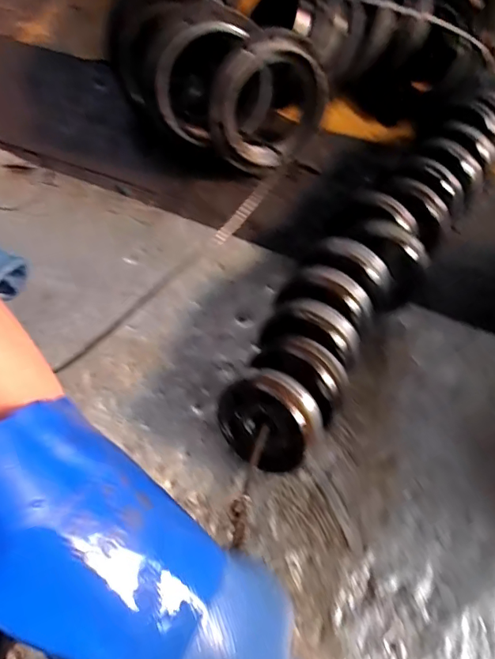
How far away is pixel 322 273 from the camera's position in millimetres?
551

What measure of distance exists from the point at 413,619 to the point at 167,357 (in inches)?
16.84

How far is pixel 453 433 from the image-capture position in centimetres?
60.0

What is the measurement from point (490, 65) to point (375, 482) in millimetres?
721

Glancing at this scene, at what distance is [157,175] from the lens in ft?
2.455

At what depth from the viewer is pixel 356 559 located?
0.541m

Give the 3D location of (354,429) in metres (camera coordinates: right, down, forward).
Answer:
(0.138, 0.129, 0.598)

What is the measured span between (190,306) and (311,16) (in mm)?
457

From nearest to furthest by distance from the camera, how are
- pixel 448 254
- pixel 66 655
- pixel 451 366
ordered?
pixel 66 655, pixel 451 366, pixel 448 254

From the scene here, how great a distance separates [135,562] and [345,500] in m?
0.443

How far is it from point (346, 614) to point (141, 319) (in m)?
0.440

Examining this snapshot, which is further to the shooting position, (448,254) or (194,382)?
(448,254)

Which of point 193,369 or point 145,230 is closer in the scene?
point 193,369

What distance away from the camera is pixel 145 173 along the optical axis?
0.761m

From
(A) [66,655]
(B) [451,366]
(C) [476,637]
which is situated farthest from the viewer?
(B) [451,366]

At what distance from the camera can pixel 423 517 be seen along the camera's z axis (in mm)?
560

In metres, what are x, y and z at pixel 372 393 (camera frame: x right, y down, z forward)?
(0.163, 0.083, 0.607)

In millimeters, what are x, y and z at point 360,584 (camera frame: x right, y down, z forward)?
(129, 291, 531)

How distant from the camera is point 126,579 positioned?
171mm

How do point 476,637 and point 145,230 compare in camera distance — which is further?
point 145,230

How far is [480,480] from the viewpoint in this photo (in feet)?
1.892

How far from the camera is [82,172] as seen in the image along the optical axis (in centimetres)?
74.2

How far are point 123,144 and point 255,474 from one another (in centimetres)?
55.6
